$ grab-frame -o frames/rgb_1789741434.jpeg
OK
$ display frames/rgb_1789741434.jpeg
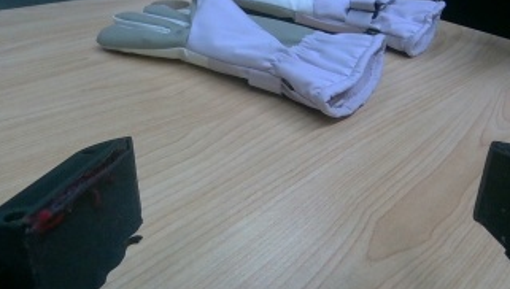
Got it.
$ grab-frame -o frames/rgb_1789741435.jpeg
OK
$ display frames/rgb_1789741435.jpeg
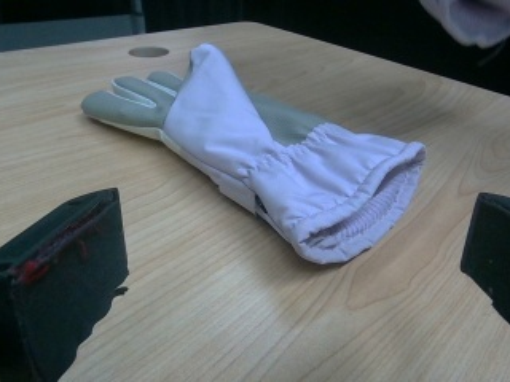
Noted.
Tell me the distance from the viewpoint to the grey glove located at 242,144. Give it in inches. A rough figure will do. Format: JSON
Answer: {"value_in": 8}
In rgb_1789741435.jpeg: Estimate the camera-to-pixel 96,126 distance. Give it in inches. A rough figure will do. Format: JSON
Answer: {"value_in": 11}
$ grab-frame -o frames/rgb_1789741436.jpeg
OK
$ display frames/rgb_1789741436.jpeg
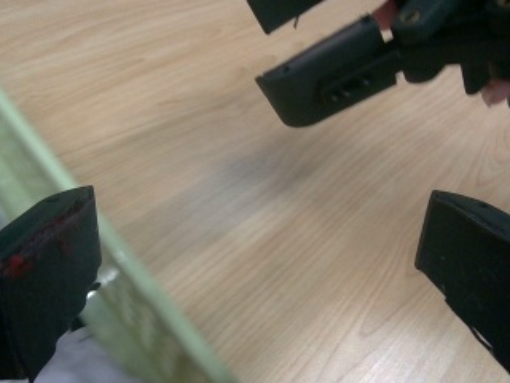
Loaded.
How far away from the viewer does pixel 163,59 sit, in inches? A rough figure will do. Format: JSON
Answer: {"value_in": 13}
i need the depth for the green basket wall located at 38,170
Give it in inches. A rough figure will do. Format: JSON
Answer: {"value_in": 6}
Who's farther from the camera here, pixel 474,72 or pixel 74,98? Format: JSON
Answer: {"value": "pixel 74,98"}
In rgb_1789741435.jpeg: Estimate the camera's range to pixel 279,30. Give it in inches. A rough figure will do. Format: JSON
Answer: {"value_in": 23}
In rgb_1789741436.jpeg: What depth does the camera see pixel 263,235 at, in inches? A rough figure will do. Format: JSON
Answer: {"value_in": 9}
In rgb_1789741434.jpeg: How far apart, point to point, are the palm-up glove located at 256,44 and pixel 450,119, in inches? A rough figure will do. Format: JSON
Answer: {"value_in": 6}
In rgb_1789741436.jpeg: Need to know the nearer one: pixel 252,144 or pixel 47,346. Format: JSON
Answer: {"value": "pixel 47,346"}
